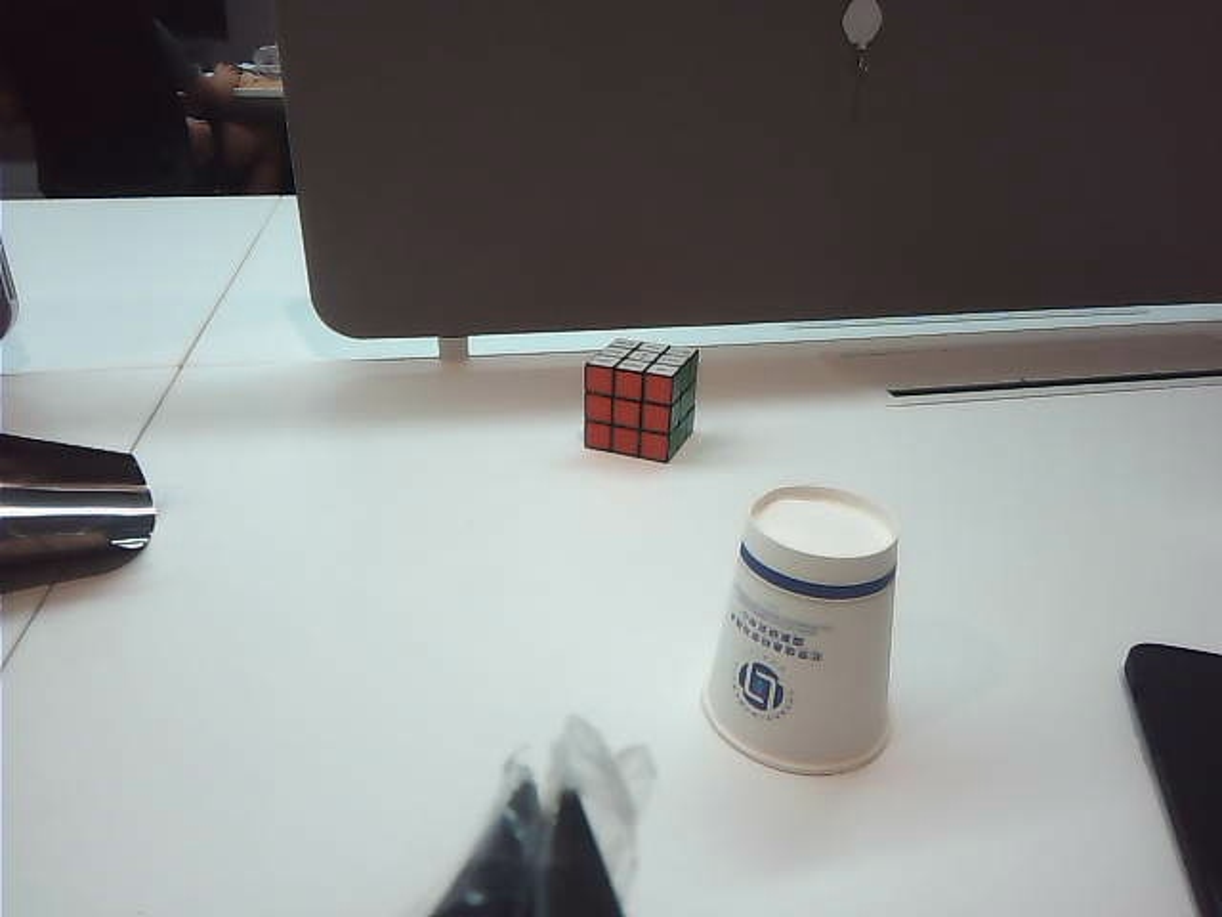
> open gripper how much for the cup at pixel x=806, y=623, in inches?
Best guess: 2.3 inches.
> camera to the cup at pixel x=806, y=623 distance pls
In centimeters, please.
The cup at pixel x=806, y=623 sits about 29.1 centimeters away.
